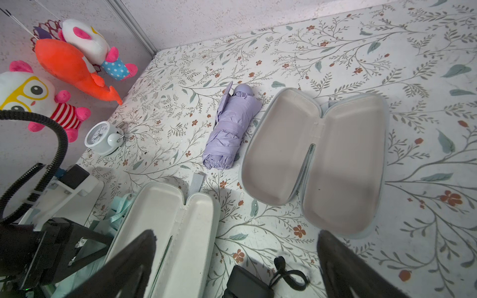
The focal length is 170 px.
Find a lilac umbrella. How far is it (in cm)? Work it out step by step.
Location: (239, 107)
Endpoints: (216, 168), (248, 85)
Span in the image = √((248 − 216)² + (168 − 85)²) = 89 px
True span ≈ 16.6 cm
Distance = focal length × true span ÷ span in the image = 170 × 16.6 ÷ 89 = 31.7 cm
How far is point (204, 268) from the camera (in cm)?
22.1
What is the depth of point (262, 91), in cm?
36.8
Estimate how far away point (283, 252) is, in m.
0.215
